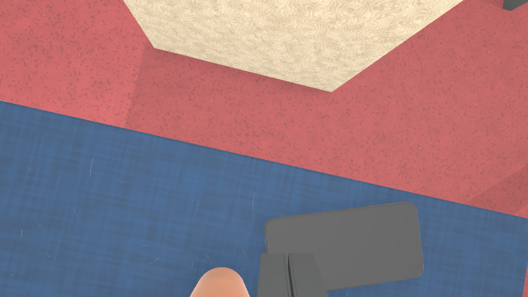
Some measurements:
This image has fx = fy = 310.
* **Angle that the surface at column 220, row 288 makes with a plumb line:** 6 degrees
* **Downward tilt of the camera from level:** 83 degrees
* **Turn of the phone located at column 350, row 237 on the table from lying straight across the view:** 6 degrees
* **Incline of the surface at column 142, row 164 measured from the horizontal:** 0 degrees
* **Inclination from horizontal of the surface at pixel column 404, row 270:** 0 degrees
